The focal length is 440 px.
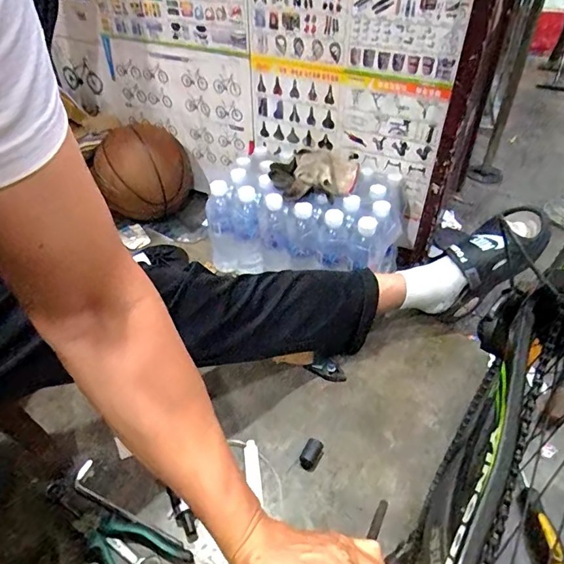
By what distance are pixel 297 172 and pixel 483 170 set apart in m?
0.785

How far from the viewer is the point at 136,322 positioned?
1.152ft

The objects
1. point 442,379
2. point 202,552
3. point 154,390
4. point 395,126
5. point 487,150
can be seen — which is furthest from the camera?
point 487,150

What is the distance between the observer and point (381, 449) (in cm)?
71.3

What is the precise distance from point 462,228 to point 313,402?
0.632 m

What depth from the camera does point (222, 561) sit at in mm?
587

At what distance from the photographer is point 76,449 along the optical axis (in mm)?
719

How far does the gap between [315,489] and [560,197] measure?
1.000 meters

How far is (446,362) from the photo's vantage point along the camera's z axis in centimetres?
81.8

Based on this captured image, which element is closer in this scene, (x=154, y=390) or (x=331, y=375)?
(x=154, y=390)

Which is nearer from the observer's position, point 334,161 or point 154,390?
point 154,390

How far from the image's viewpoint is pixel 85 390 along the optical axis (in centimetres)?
35.3

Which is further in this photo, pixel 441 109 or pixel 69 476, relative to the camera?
pixel 441 109

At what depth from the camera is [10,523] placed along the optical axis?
62.0 cm

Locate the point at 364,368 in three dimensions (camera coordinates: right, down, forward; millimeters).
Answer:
(150, 157, 808)

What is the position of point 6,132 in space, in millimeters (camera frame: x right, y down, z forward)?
(-149, -81, 238)

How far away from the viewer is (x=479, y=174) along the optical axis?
1.343m

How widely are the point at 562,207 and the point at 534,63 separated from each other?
1239 millimetres

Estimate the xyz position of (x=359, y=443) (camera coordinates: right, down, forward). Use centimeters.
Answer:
(12.7, 26.4, 72.4)

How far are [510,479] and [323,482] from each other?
37.2cm

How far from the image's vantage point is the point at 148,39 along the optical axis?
1.006m

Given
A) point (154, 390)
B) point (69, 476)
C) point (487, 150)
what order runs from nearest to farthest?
point (154, 390), point (69, 476), point (487, 150)

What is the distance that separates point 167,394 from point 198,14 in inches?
33.62
